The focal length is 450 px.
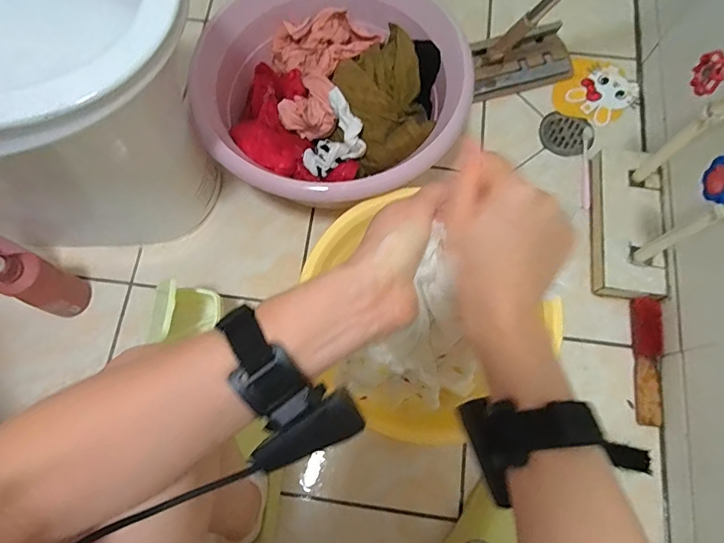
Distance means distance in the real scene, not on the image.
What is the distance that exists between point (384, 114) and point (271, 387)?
23.97 inches

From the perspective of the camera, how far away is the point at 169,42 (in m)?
0.484

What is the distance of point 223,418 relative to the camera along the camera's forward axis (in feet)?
0.822

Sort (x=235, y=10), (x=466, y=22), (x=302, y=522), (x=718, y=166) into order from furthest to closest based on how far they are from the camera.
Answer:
(x=466, y=22) > (x=235, y=10) > (x=302, y=522) > (x=718, y=166)

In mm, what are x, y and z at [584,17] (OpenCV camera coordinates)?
(505, -577, 1085)

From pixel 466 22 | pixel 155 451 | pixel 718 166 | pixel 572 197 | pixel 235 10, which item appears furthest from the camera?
pixel 466 22

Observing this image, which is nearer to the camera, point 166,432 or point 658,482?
point 166,432

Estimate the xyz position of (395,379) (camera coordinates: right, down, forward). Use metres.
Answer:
(0.037, 0.120, 0.498)

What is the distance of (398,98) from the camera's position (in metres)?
0.784

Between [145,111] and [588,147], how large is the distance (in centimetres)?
83.0

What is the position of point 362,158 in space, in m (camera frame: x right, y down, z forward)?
(-0.002, -0.190, 0.773)

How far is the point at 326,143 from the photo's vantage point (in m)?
0.757

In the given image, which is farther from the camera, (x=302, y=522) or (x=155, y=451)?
(x=302, y=522)

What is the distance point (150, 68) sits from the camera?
478 millimetres

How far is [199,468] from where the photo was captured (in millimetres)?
297

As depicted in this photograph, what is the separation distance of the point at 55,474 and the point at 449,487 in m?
0.619

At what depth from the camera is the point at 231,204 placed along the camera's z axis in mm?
863

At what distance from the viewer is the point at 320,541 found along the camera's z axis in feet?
2.202

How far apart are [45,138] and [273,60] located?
21.34 inches

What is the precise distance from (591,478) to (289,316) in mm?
178

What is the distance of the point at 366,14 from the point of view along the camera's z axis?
88.7cm

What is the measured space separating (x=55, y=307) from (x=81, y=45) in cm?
41.5

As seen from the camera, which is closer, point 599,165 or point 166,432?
point 166,432
